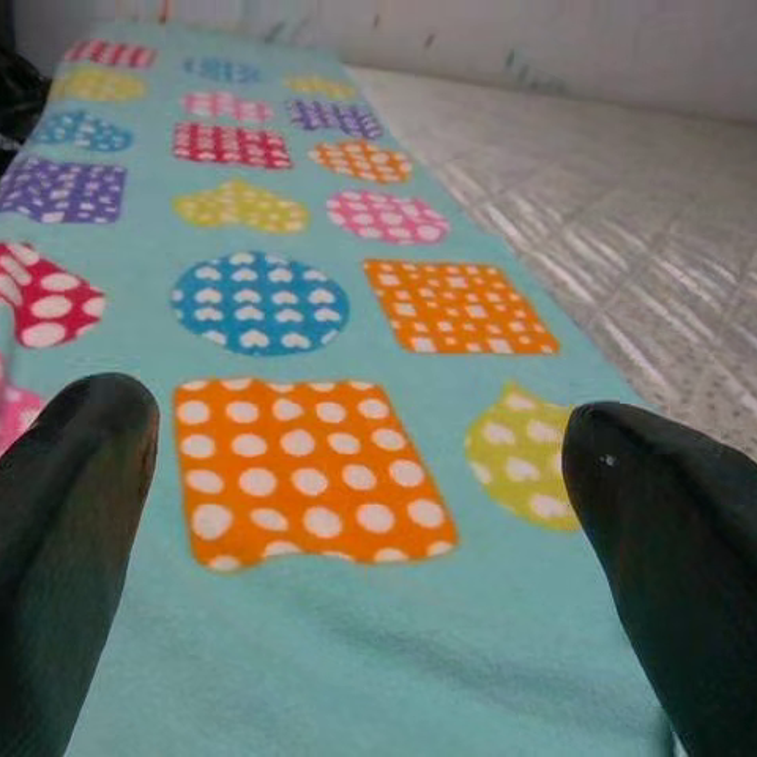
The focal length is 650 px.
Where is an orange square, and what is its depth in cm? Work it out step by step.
Position in the image: (294, 469)
Edge pixels: (181, 478), (421, 464)
Size in the image = √((421 - 181)² + (478 - 464)²) = 240 px
Actual size ≈ 13.4 cm
Distance = focal length · actual size / size in the image = 650 · 13.4 / 240 = 36.3 cm
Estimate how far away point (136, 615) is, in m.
0.264
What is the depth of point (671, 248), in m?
0.753
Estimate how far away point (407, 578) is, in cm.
30.4
